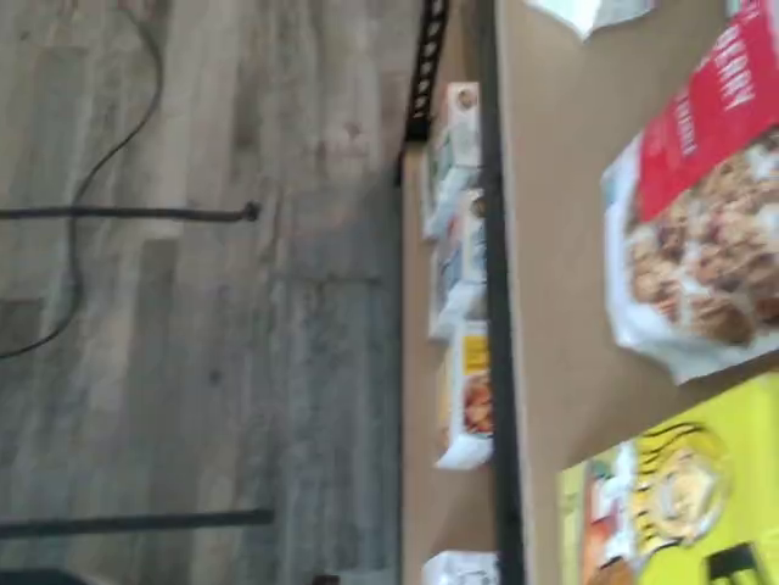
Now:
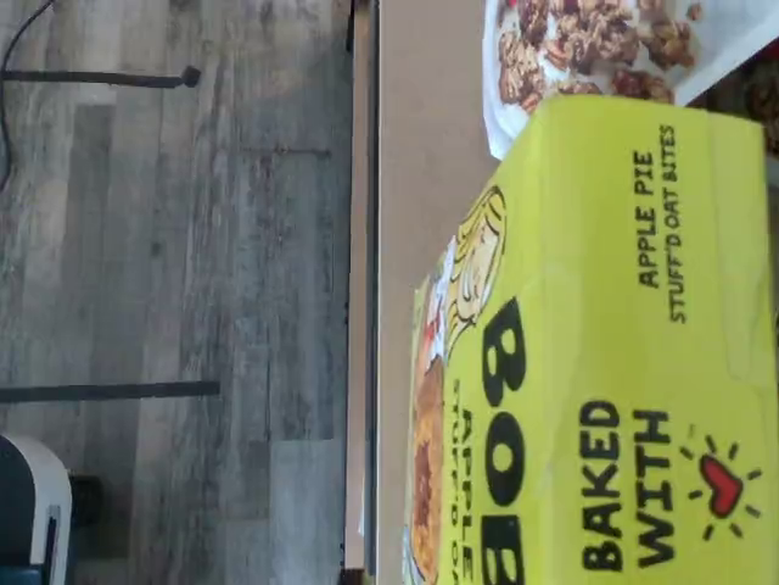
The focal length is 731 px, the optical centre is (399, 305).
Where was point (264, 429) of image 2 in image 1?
[317, 558]
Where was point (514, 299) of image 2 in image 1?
[751, 542]
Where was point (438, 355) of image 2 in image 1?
[622, 557]
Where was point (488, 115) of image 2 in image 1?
[615, 308]
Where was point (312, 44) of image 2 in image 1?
[363, 181]
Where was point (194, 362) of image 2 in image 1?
[249, 490]
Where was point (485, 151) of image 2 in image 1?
[611, 339]
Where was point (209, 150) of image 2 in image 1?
[267, 280]
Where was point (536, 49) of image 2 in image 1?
[674, 265]
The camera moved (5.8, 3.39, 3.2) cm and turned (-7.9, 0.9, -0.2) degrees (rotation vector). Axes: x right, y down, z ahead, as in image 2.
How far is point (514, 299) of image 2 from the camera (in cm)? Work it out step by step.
Match in image 1: (751, 542)
Lens distortion: small
With the camera's turn undone = (751, 542) rotated by (7.9, -0.9, 0.2) degrees = (725, 435)
Disparity in x = 725 - 514 = 211 px
Pixels from centre = 725 - 399 = 326 px
Depth = (focal length * move right - pixels from centre * move ahead) / disparity = (731 * 5.8 - 326 * 3.2) / 211 = (4239.8 - 1043.2) / 211 = 3196.6 / 211 = 15.1 cm
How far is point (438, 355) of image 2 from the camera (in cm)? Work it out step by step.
Match in image 1: (622, 557)
Lens distortion: small
With the camera's turn undone = (622, 557) rotated by (7.9, -0.9, 0.2) degrees = (601, 449)
Disparity in x = 601 - 438 = 163 px
Pixels from centre = 601 - 399 = 202 px
Depth = (focal length * move right - pixels from centre * move ahead) / disparity = (731 * 5.8 - 202 * 3.2) / 163 = (4239.8 - 646.4) / 163 = 3593.4 / 163 = 22.0 cm
